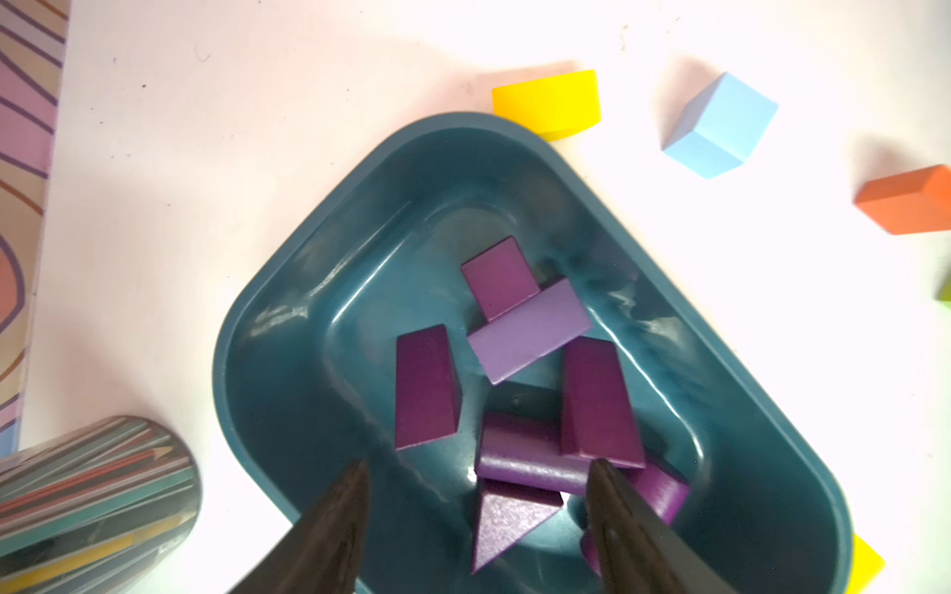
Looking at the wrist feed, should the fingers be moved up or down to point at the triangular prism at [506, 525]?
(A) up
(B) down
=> B
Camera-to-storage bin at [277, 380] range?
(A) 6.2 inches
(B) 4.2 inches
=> A
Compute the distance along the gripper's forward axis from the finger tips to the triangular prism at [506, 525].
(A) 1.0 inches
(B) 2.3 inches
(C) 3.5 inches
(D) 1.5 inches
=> D
